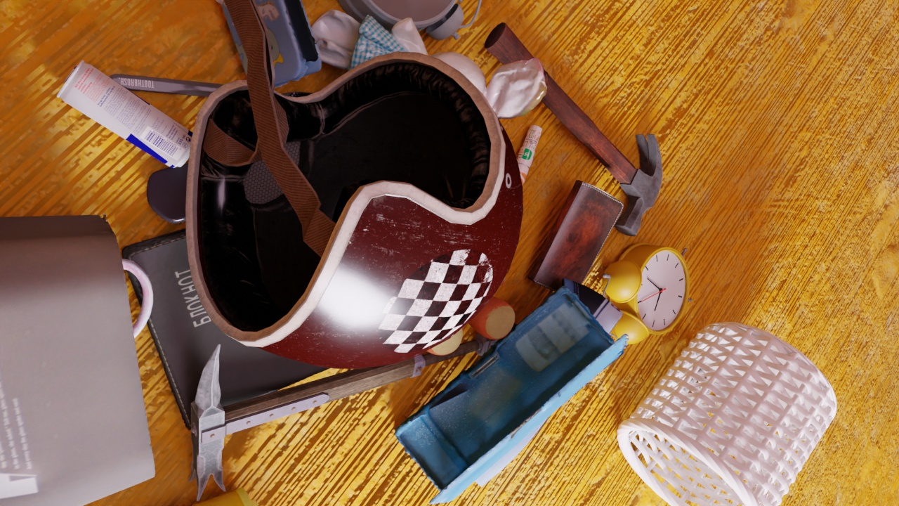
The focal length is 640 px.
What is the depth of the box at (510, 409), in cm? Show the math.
Edge pixels: (430, 503), (623, 336)
Real size ≈ 24.0 cm
Size in pixels = √((623 - 430)² + (503 - 336)²) = 255 px
Depth = focal length × real size / size in pixels = 640 × 24.0 / 255 = 60.2 cm
